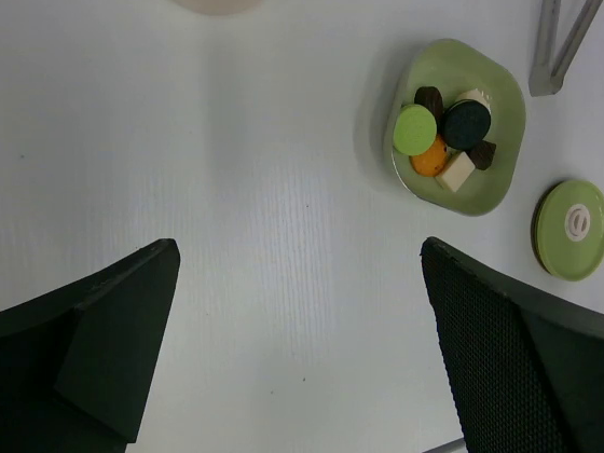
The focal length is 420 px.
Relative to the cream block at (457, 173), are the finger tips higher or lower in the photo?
Lower.
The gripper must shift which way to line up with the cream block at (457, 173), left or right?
right
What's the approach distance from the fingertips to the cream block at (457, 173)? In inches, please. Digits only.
7.4
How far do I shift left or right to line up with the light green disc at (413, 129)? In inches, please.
right 4.0
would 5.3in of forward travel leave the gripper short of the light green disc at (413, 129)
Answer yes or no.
Yes.
